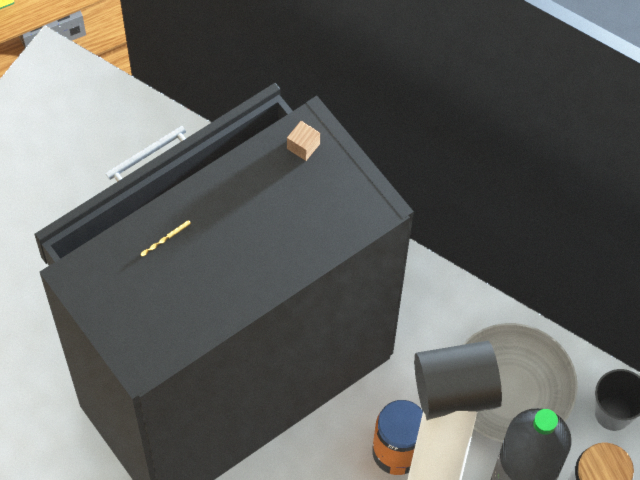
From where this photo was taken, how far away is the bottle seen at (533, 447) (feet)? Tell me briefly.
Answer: Roughly 8.0 feet from the viewpoint.
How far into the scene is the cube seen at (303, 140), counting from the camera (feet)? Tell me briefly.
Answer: It's roughly 7.6 feet from the lens.
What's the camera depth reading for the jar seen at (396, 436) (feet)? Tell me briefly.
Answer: About 8.4 feet.
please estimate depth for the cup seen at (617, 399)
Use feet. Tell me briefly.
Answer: 9.0 feet from the camera.
